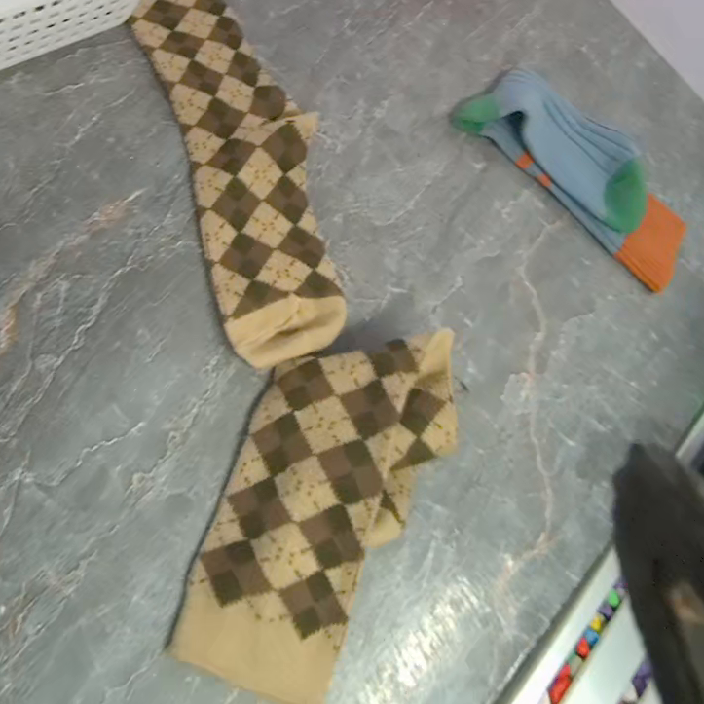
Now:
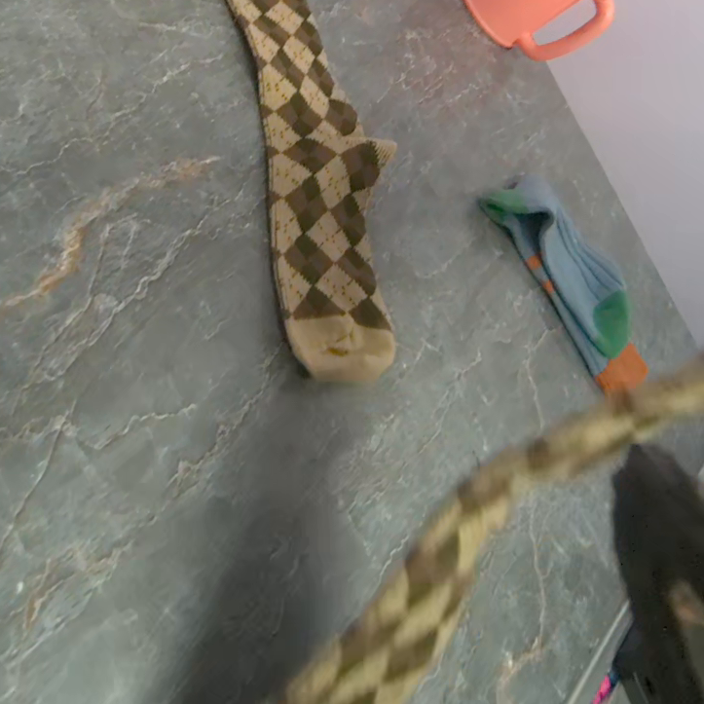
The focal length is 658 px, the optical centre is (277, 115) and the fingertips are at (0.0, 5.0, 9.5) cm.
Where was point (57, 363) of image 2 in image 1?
[9, 426]
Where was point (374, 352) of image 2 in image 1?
[323, 321]
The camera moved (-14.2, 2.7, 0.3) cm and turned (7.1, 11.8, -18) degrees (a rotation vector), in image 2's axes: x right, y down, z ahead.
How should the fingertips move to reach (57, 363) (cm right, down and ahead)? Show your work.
Match in image 1: (9, 426)
Lens distortion: small
Corrected for the turn = (9, 426) rotated by (-7.1, -11.8, 18) degrees = (-311, 438)
Disparity in x = -311 - 57 = -368 px
Pixels from centre = -311 - 277 = -588 px
Depth = (focal length × move right - pixels from centre × move ahead) / disparity = (658 × (-14.2) - (-588) × 0.3) / (-368) = (-9343.6 - (-176.4)) / (-368) = -9167.2 / (-368) = 24.9 cm
Right of the camera ≈ -8.3 cm
Down from the camera ≈ 8.8 cm
Offset = (right, down, depth) - fingertips = (-8.3, 8.8, 24.9) - (0.0, 5.0, 9.5) = (-8.3, 3.8, 15.4) cm
Would closing now pinch that exact spot? no
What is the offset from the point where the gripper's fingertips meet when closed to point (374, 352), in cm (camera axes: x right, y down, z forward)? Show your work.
Match in image 1: (323, 321)
Lens distortion: small
Corrected for the turn = (323, 321) rotated by (-7.1, -11.8, 18) degrees = (104, 401)
Disparity in x = 104 - 374 = -270 px
Pixels from centre = 104 - 277 = -173 px
Depth = (focal length × move right - pixels from centre × move ahead) / disparity = (658 × (-14.2) - (-173) × 0.3) / (-270) = (-9343.6 - (-51.9)) / (-270) = -9291.7 / (-270) = 34.4 cm
Right of the camera ≈ 5.0 cm
Down from the camera ≈ 11.6 cm
Offset = (right, down, depth) - fingertips = (5.0, 11.6, 34.4) - (0.0, 5.0, 9.5) = (5.0, 6.6, 24.9) cm
Would closing now pinch that exact spot? no
